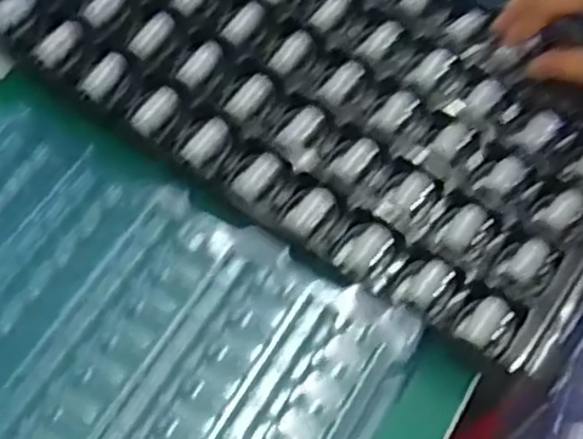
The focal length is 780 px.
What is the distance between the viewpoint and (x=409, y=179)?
393mm

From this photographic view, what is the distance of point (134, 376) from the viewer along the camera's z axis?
0.337 meters

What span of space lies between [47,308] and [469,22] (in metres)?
0.275

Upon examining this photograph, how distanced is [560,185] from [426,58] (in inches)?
3.98

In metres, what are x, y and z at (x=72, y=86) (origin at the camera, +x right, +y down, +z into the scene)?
(-0.112, -0.066, 0.405)

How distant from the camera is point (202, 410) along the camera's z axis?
33.0 cm

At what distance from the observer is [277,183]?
1.281 ft

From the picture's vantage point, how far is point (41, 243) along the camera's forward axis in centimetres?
36.6

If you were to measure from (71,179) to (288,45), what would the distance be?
0.139 metres

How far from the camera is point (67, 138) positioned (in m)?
0.395

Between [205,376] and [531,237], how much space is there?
170 millimetres

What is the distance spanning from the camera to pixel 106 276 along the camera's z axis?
1.179ft

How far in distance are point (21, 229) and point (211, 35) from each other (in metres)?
0.149

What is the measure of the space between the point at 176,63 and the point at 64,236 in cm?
11.3

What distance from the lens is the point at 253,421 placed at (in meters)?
0.330

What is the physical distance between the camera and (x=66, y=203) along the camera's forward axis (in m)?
0.376

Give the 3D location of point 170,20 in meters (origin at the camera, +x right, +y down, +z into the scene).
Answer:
(-0.066, -0.106, 0.434)

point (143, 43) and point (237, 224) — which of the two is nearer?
point (237, 224)

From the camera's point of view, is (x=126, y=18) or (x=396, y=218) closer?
(x=396, y=218)

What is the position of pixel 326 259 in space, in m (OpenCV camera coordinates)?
(0.016, 0.019, 0.366)
